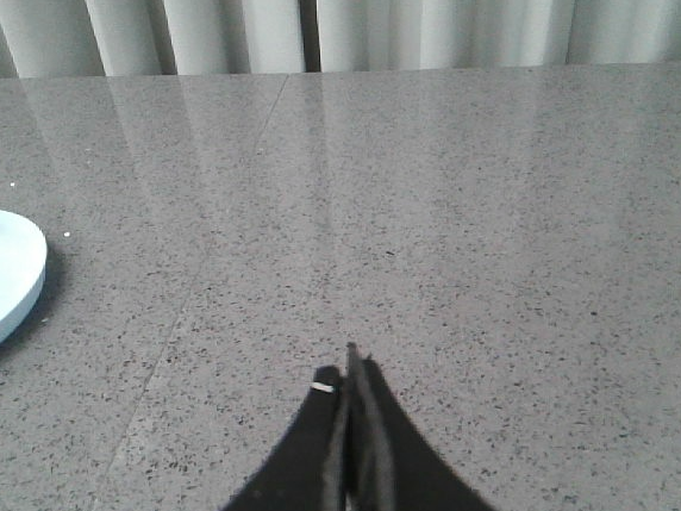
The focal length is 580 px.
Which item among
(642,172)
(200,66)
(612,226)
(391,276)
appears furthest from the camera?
(200,66)

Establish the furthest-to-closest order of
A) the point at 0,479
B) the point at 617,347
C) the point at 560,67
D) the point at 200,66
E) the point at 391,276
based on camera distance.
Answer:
the point at 200,66, the point at 560,67, the point at 391,276, the point at 617,347, the point at 0,479

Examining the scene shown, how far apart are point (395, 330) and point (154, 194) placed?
0.797ft

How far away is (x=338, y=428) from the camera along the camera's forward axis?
3.47 inches

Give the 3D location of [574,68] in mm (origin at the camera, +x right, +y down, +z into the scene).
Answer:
(256, -204, 644)

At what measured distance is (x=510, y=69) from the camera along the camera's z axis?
25.62 inches

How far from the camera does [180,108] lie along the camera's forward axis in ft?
1.987

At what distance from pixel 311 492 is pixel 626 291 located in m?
0.317

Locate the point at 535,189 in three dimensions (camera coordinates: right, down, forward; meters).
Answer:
(0.145, -0.049, 0.438)

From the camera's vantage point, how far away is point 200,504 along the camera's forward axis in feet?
0.809

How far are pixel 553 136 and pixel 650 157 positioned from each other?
79 mm

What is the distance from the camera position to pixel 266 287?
1.183 feet

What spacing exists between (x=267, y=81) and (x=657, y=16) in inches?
16.78

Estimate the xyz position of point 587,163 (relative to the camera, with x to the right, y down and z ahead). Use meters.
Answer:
(0.195, -0.073, 0.466)

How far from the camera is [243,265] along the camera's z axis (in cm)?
38.0

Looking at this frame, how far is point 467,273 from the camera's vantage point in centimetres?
36.2

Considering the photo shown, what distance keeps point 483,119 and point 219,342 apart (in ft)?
1.142

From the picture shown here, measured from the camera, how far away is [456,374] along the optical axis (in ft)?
0.972

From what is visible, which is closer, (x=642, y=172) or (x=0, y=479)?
(x=0, y=479)

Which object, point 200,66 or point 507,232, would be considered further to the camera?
point 200,66

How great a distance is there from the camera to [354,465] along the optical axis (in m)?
0.093

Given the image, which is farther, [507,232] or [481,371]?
[507,232]

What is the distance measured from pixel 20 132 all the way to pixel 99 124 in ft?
0.245
